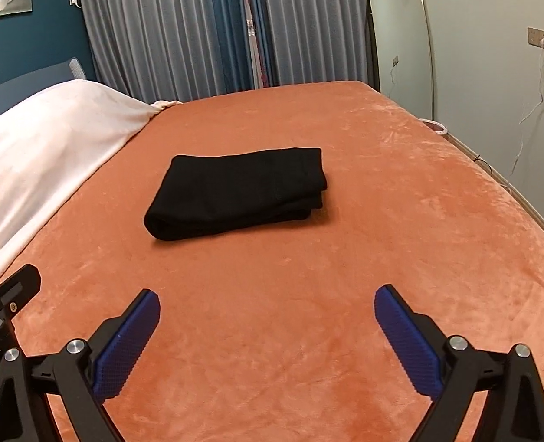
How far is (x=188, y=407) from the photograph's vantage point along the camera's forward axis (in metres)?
0.218

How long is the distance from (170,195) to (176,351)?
28.1cm

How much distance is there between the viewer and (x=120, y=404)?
21.3 cm

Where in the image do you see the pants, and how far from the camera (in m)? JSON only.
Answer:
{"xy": [239, 191], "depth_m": 0.469}

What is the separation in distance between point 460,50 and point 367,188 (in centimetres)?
160.9

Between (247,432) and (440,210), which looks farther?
(440,210)

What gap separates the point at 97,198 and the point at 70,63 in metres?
1.761

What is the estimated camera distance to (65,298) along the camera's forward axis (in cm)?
35.9

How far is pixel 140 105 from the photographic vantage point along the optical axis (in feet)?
3.997

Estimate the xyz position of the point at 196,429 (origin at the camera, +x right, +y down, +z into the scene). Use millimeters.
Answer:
(-72, 206, 197)

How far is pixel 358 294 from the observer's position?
31.7 cm

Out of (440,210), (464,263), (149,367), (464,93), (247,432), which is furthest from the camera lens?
(464,93)

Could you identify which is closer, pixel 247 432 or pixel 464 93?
pixel 247 432

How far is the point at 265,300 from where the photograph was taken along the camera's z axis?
32.8 cm

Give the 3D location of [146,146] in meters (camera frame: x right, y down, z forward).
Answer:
(-0.484, -0.286, 0.931)

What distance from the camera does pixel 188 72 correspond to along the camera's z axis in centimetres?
184.4

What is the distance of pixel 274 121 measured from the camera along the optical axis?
3.031ft

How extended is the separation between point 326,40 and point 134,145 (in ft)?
5.157
